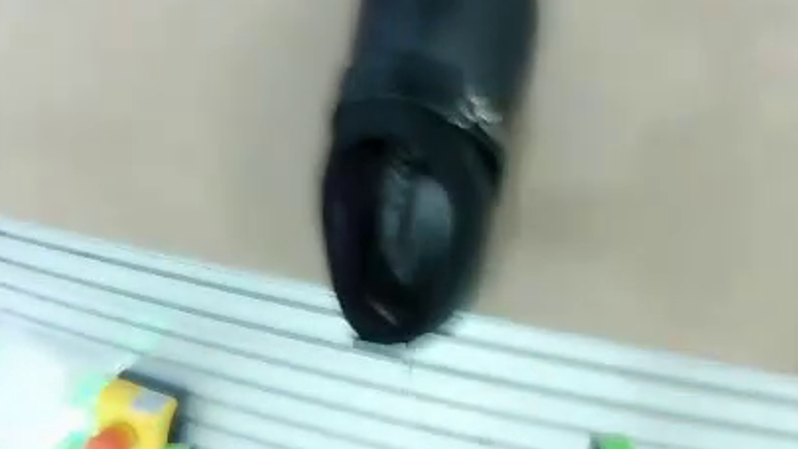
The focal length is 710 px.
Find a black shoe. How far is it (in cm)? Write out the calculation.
Position in the image: (448, 16)
Opposite edges: (348, 64), (518, 99)
Size in pixels = sqrt((518 - 348)**2 + (99 - 64)**2) = 174 px
Actual size ~ 8.0 cm
Depth = focal length * actual size / size in pixels = 710 * 8.0 / 174 = 32.6 cm
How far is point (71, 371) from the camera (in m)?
0.700
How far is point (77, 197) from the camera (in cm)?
46.8
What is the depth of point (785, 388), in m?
0.496
